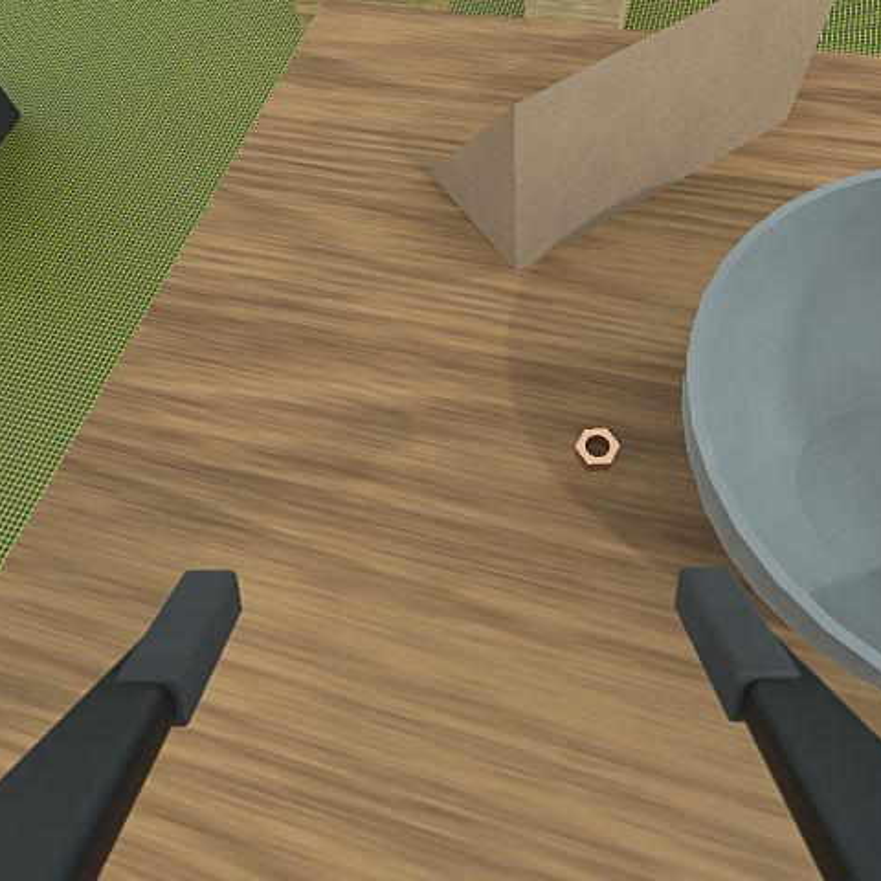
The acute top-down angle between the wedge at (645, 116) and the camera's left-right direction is 31 deg.
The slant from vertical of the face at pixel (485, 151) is 0 deg.
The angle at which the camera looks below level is 63 deg.
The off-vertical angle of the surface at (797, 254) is 18 deg.
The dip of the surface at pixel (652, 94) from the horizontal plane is 90 deg.
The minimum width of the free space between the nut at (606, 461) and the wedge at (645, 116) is 8 cm.
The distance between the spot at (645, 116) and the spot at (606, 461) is 12 cm.
